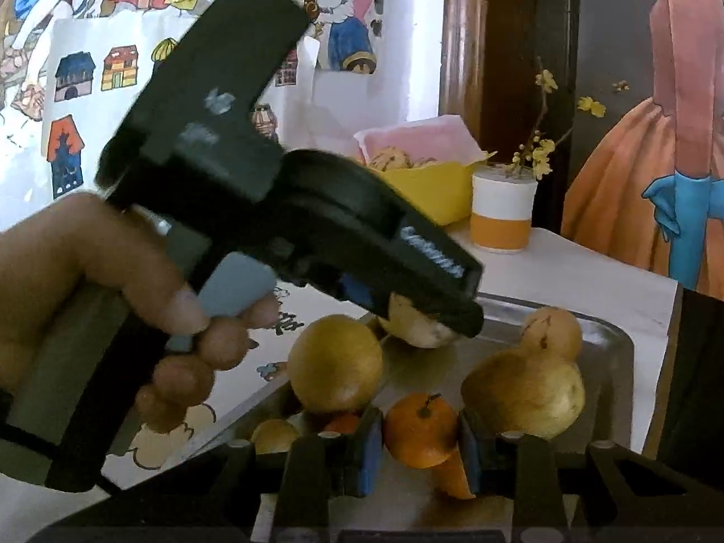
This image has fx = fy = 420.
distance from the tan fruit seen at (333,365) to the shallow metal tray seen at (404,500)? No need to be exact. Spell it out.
seventy-nine millimetres
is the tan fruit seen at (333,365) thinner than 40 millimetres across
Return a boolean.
false
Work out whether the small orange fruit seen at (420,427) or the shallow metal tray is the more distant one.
the shallow metal tray
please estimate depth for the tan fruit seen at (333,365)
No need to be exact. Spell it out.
two hundred fourteen millimetres
